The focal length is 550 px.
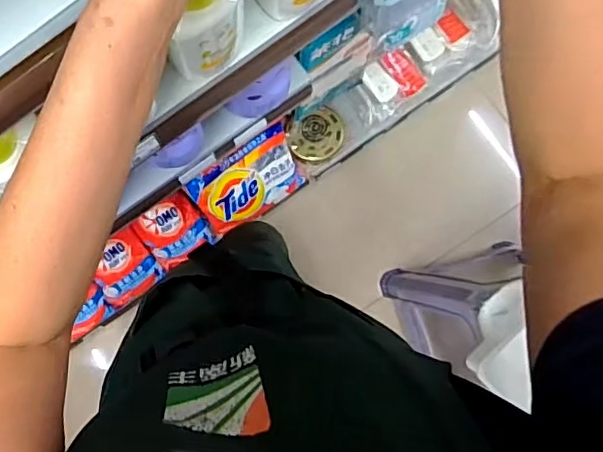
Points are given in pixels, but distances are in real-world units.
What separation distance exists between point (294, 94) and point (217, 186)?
36.5 centimetres

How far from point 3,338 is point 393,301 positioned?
4.482ft

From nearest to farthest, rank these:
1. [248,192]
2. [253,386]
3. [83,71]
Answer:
1. [83,71]
2. [253,386]
3. [248,192]

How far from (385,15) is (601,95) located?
1.432ft

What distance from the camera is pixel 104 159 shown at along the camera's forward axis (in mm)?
280

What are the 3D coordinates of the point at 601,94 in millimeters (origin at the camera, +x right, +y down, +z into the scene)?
(157, -73, 347)

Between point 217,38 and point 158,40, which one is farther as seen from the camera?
point 217,38

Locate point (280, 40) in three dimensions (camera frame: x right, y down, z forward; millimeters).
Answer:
(-29, -205, 614)

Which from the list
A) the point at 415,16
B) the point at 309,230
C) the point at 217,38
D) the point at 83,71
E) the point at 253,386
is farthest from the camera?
the point at 309,230

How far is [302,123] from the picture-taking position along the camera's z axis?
1387mm

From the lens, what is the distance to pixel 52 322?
30.7cm

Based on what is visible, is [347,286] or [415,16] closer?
[415,16]

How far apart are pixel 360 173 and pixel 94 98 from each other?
1238mm

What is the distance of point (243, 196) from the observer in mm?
1283

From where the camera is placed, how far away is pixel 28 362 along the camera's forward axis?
29.1cm

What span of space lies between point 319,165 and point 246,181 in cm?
24.0

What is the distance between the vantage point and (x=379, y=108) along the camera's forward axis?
138.3 centimetres

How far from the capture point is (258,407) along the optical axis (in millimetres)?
289

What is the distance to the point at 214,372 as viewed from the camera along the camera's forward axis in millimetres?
332

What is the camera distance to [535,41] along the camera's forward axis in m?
0.348

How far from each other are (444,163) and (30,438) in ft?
4.877

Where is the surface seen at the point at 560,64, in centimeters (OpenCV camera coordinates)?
(13.6, -8.9, 34.3)

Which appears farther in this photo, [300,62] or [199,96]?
[300,62]
